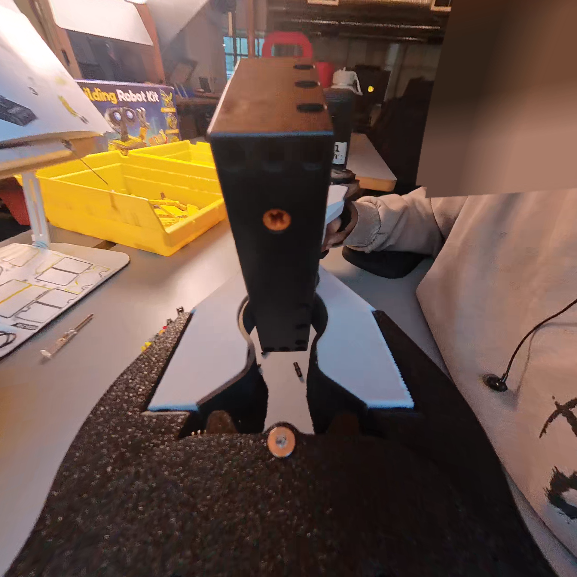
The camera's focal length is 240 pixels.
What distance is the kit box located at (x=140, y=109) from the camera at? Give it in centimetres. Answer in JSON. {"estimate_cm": 56.8}
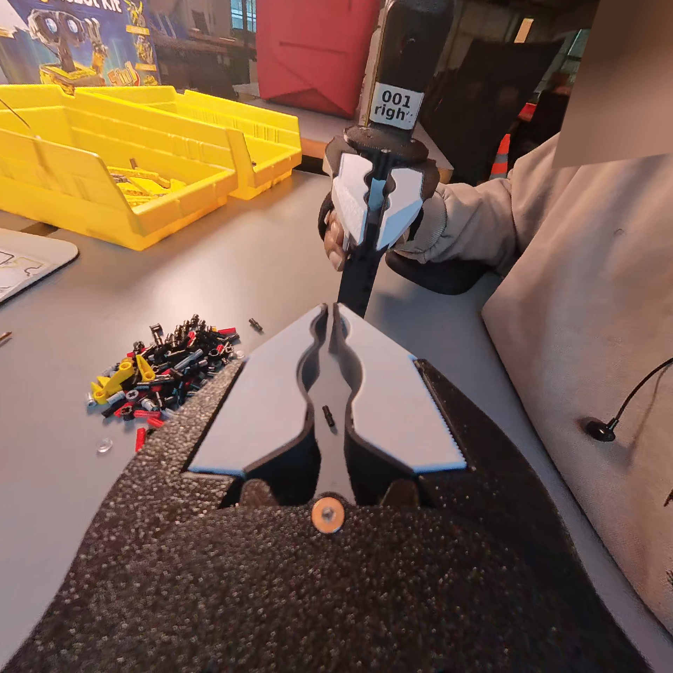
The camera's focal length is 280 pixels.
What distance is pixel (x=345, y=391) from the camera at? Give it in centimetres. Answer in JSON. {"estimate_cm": 23.8}
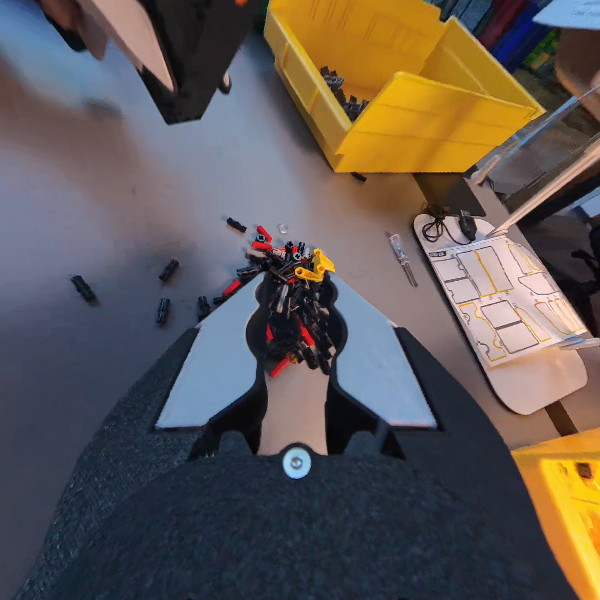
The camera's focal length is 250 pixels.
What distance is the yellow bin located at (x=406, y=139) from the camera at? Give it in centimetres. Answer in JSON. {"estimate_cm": 27.1}
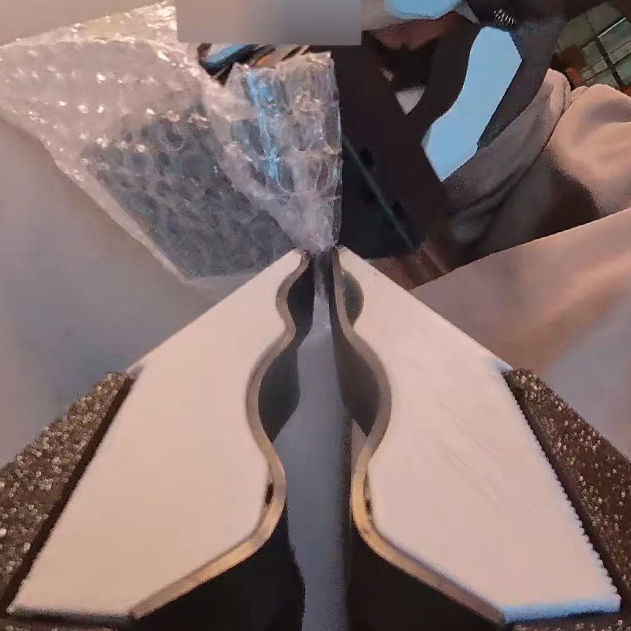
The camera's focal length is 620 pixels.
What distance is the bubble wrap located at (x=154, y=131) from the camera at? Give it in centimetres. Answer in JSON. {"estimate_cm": 14.9}
